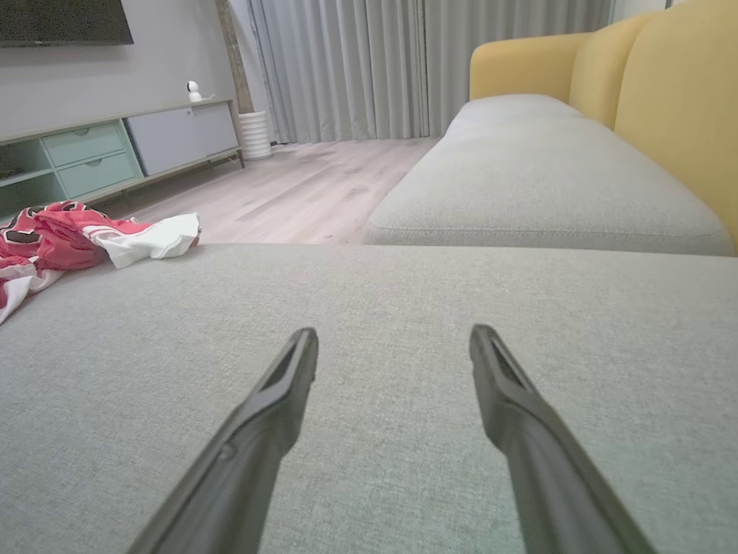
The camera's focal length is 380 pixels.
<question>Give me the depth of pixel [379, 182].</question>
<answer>approximately 223.2 cm</answer>
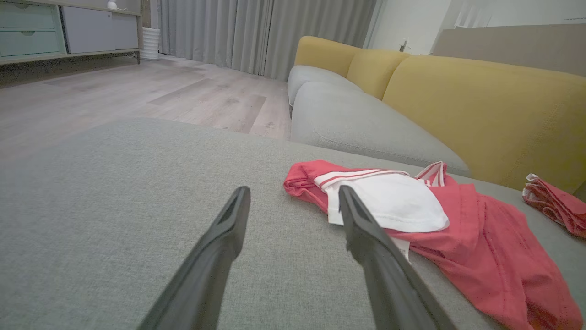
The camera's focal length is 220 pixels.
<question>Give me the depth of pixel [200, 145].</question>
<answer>approximately 35.9 cm</answer>
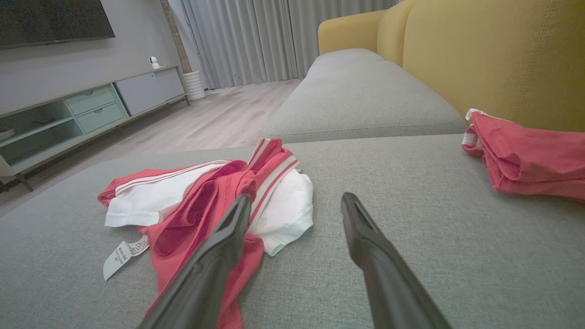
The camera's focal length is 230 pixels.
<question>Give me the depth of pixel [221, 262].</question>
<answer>approximately 7.5 cm</answer>
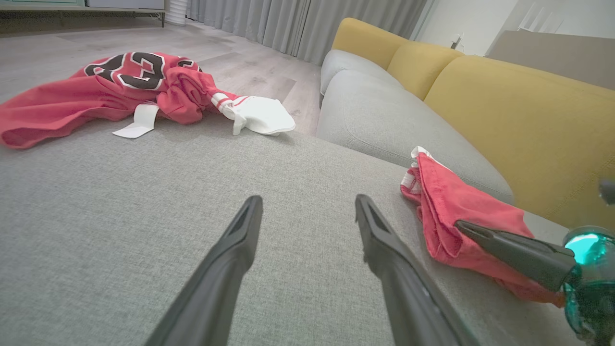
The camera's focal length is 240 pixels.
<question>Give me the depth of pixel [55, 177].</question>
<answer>approximately 18.5 cm</answer>
